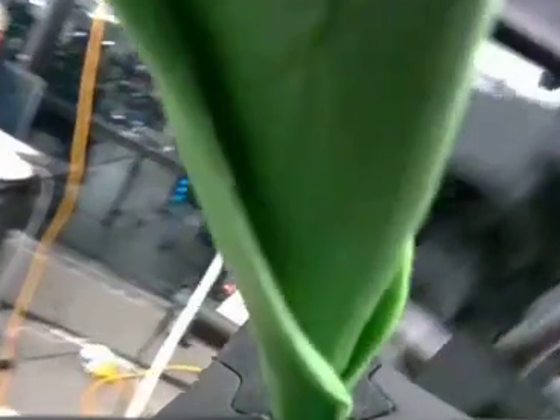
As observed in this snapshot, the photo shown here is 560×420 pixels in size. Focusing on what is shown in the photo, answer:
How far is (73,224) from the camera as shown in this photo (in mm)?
3380

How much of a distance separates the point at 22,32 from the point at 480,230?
322.3 centimetres

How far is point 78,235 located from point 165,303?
803 millimetres

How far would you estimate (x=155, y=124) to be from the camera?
10.576 feet

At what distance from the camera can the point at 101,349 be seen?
230.6cm

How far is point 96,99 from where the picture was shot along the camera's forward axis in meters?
3.104

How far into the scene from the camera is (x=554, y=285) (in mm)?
181

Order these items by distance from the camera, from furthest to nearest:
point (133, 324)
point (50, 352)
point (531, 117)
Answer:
point (133, 324), point (50, 352), point (531, 117)

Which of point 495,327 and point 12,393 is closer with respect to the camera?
point 495,327

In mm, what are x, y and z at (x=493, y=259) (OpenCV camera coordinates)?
(76, 18, 181)

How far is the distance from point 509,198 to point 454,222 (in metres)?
0.029

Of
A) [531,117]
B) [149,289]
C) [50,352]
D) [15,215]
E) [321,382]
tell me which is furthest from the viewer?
[149,289]

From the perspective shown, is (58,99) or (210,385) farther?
(58,99)

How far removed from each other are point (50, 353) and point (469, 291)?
226.7 cm

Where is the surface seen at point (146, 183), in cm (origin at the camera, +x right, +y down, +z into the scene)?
(-91.9, -18.1, 332.9)

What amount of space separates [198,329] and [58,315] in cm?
188.9

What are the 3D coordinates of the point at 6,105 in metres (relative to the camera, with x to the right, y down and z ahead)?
(-1.277, -0.488, 2.213)

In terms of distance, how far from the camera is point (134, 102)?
3163mm

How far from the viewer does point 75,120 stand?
298.3 cm

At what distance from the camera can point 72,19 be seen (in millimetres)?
2900

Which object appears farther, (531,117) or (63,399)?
(63,399)

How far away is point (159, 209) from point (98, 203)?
426mm

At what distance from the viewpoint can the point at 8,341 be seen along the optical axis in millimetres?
1991
